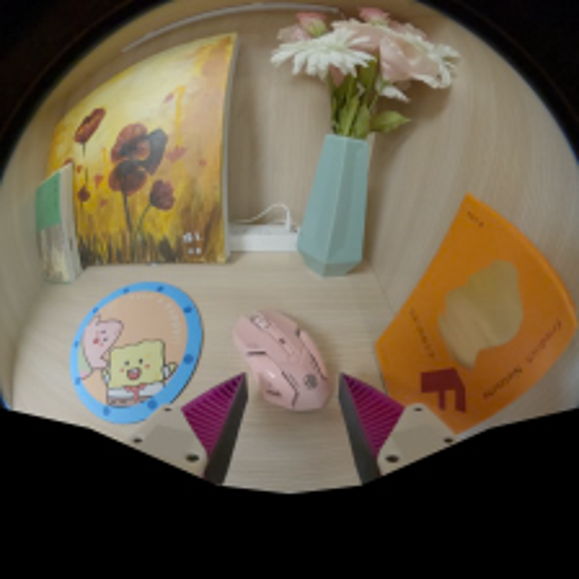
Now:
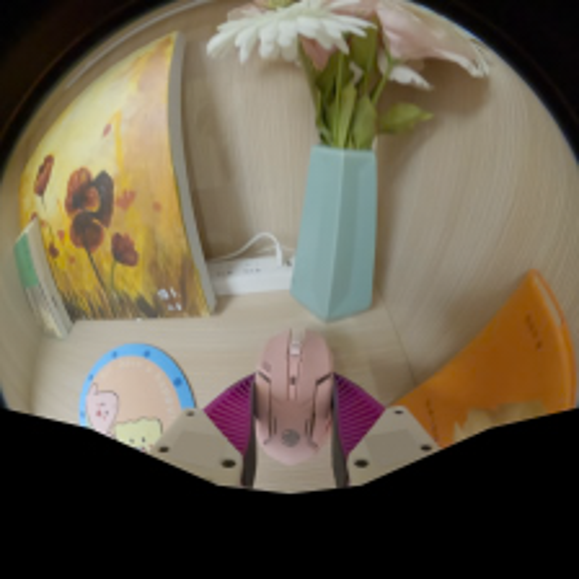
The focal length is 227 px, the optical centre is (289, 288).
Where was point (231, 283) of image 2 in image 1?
[245, 240]
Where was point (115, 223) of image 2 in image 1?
[160, 171]
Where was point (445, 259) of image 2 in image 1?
[418, 217]
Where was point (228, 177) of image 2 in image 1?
[255, 157]
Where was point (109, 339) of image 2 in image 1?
[122, 280]
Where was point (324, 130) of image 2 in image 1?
[335, 123]
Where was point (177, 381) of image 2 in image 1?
[187, 308]
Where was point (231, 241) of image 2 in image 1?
[247, 212]
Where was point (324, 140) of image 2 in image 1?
[334, 130]
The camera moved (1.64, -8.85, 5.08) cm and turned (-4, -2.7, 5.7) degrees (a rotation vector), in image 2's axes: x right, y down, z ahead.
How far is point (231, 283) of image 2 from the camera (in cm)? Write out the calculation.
In image 1: (245, 240)
Lens distortion: small
With the camera's turn undone = (245, 240) rotated by (4, 2.7, -5.7) degrees = (250, 228)
Shift in y = 228 - 283 = -55 px
Pixels from centre = 228 - 288 = -60 px
Depth = (focal length × move down - pixels from centre × move ahead) / shift = (227 × (-8.85) - (-60) × 5.08) / (-55) = (-2008.95 - (-304.8)) / (-55) = -1704.15 / (-55) = 31.0 cm
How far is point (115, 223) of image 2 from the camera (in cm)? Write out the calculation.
In image 1: (160, 171)
Lens distortion: too large to triangulate
Depth by eye ≈ 19.8 cm
